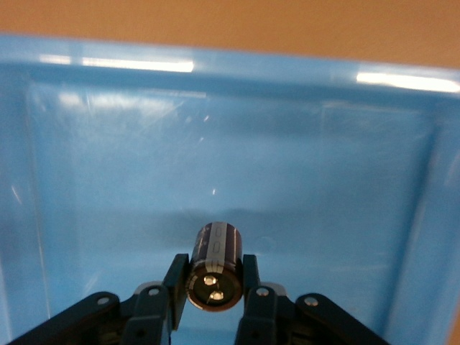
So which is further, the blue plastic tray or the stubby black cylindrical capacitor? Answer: The blue plastic tray
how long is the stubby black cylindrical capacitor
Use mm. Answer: 50 mm
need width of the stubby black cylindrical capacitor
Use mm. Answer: 25 mm
